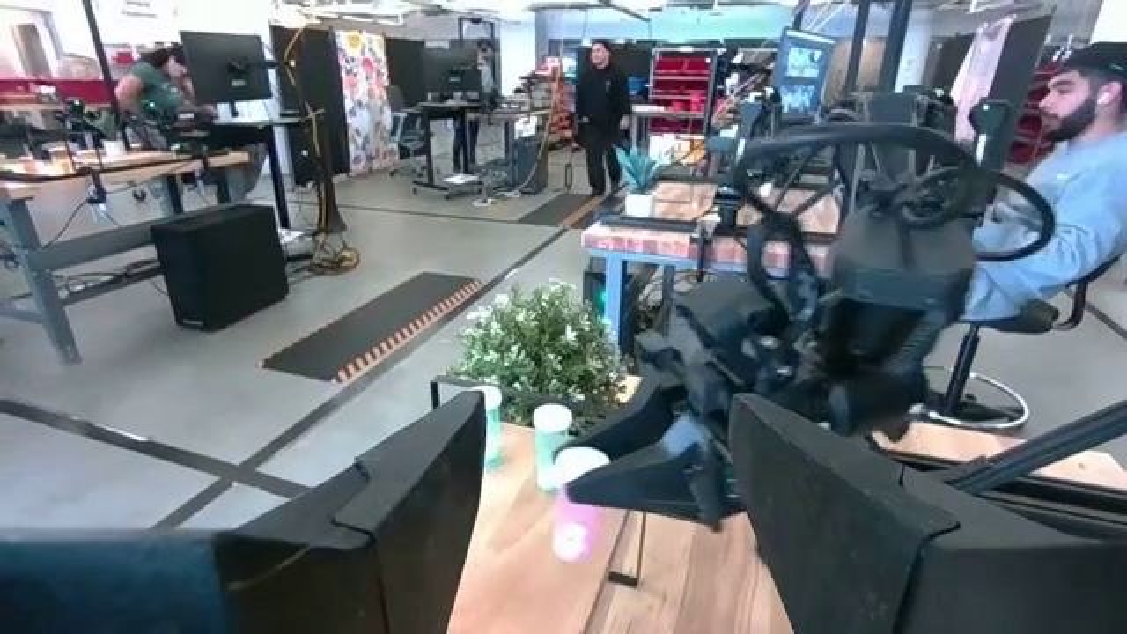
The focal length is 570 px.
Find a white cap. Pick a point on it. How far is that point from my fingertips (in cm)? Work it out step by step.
Where the fingertips would meet: pixel (620, 421), depth ≈ 11.0 cm
White cap: pixel (581, 458), depth ≈ 31.9 cm
Ahead = object depth − fingertip depth = 31.9 − 11.0 = 20.9 cm
Right of the fingertips ≈ -0.2 cm
Down from the fingertips ≈ 5.8 cm
Straight-line distance = √(ahead² + right² + down²) = √(20.9² + (-0.2)² + 5.8²) = 21.7 cm
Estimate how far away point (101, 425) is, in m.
2.235
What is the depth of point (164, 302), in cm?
339.2
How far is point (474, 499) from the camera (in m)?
0.096
